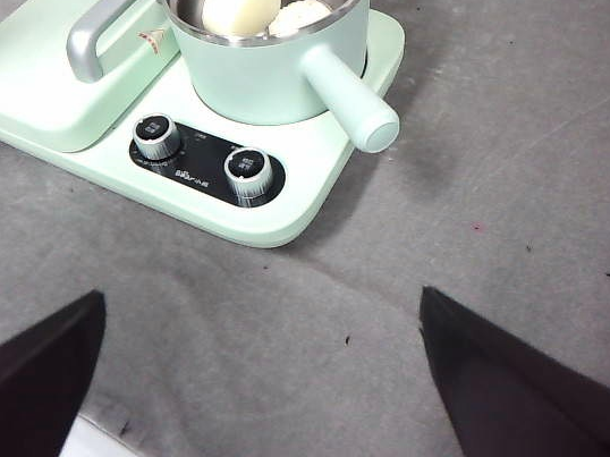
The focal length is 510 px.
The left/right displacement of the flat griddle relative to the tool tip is 0.189 metres left.
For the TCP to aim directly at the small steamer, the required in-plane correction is 0.003 metres left and 0.006 metres up.
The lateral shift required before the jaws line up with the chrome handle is 0.120 metres left.
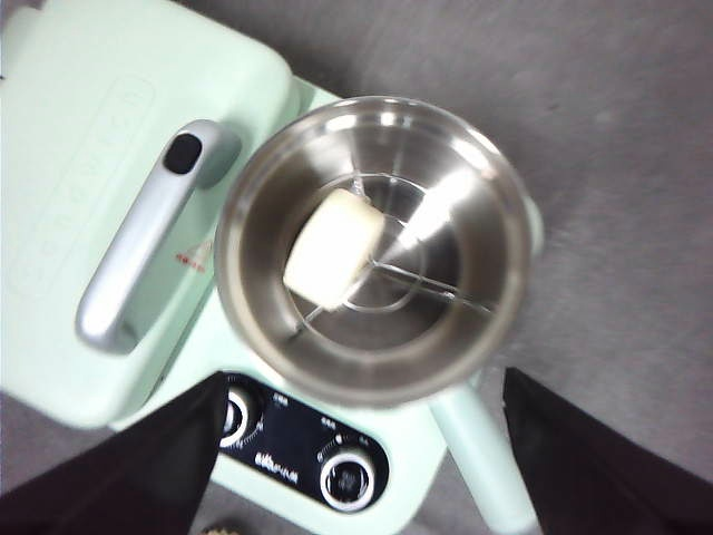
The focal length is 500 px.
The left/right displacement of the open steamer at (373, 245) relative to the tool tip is 0.004 metres right.
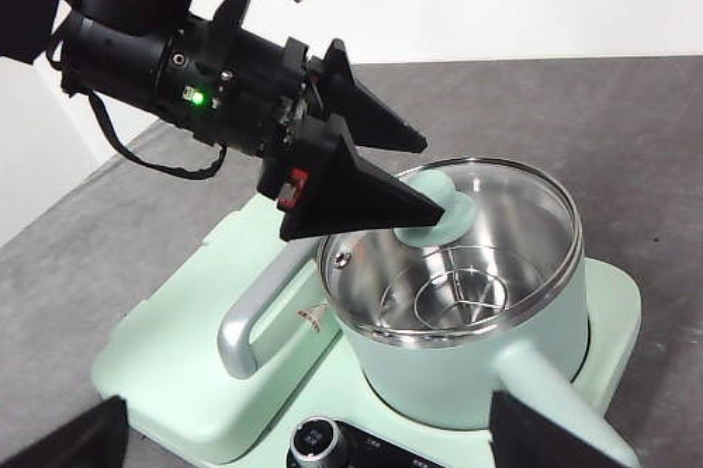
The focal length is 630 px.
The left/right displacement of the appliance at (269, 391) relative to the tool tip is 0.027 metres left.
